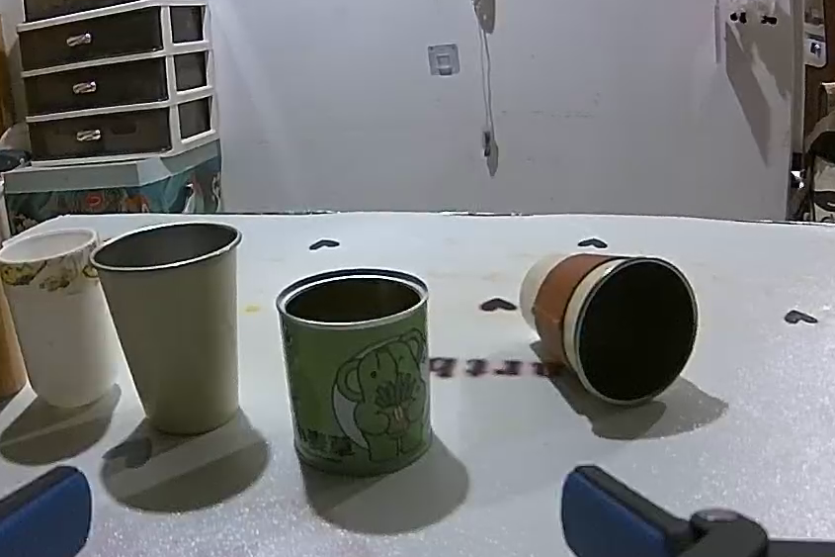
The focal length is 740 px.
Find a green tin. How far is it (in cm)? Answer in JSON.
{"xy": [352, 391], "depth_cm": 33.3}
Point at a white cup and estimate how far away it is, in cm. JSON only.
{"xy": [44, 266], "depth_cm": 38.9}
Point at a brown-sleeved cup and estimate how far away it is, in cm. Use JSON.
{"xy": [621, 320], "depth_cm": 37.8}
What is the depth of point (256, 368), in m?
0.470
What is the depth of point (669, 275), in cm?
36.9
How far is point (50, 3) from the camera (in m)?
1.251
